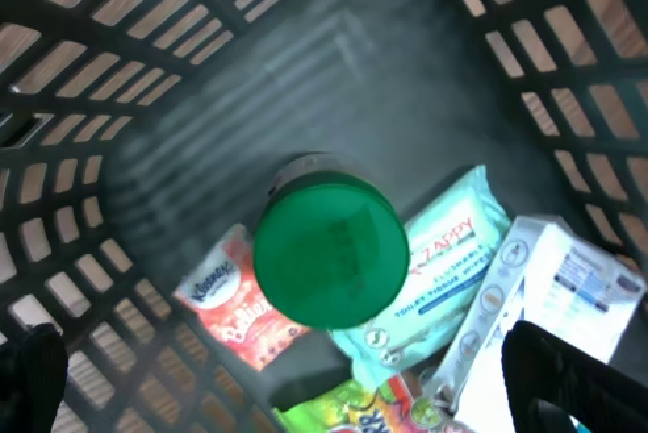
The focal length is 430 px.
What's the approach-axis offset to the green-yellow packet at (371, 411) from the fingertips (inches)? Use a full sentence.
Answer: Looking down the gripper's axis, the fingertips are behind the green-yellow packet at (371, 411) by 4.1 inches.
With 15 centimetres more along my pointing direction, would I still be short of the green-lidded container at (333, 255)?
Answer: No.
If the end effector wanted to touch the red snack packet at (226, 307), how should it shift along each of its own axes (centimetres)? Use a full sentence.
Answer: The TCP reaches the red snack packet at (226, 307) after a tool-frame translation of 3.4 centimetres left, 9.0 centimetres down and 11.9 centimetres forward.
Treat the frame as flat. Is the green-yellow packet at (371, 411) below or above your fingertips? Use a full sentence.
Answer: The green-yellow packet at (371, 411) appears below the fingertips in the frame.
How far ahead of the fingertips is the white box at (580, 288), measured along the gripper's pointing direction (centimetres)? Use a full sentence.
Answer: The forward offset of the white box at (580, 288) from the gripper's fingertips along the approach axis is 11.0 centimetres.
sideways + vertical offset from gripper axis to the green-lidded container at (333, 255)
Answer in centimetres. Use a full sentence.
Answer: In the tool frame, pointing the fingers straight at the green-lidded container at (333, 255) calls for a shift of 1.9 centimetres right and 2.5 centimetres down.
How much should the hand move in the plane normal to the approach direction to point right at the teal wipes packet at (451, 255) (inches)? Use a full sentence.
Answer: The in-plane displacement from the gripper axis to the teal wipes packet at (451, 255) amounts to 3.6 inches right and 2.5 inches down.
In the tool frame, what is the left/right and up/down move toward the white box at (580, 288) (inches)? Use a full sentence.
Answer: Aligning the claw with the white box at (580, 288) in the gripper frame takes 6.2 inches right and 2.8 inches down.
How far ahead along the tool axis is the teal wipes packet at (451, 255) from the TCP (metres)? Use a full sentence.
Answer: The forward offset of the teal wipes packet at (451, 255) from the gripper's fingertips along the approach axis is 0.129 metres.
